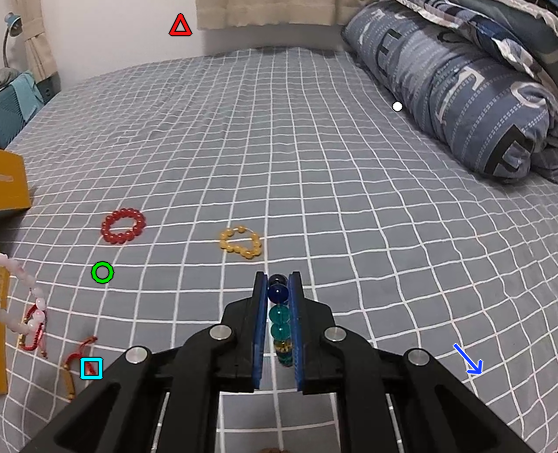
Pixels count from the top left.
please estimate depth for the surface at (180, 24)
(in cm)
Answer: 83.9 cm
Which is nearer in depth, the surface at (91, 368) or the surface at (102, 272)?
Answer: the surface at (91, 368)
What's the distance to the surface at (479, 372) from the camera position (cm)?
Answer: 19.2 cm
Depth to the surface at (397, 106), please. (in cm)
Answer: 68.2 cm
